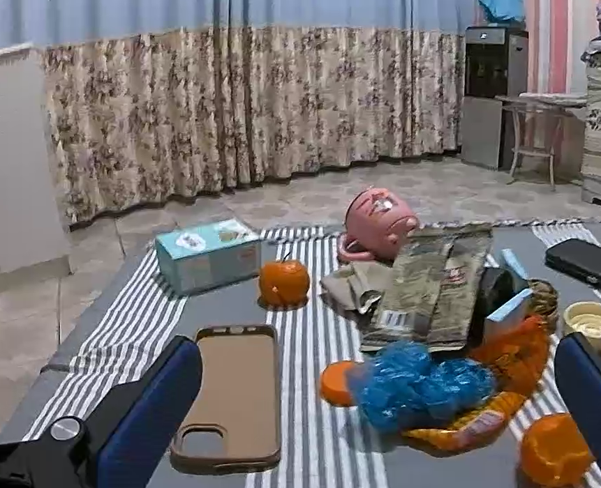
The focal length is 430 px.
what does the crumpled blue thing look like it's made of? thin plastic
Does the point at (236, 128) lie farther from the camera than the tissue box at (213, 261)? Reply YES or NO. YES.
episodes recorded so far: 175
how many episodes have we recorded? 175 episodes
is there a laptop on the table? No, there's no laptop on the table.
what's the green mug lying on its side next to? mug's pink, not green; next to the crumpled packet
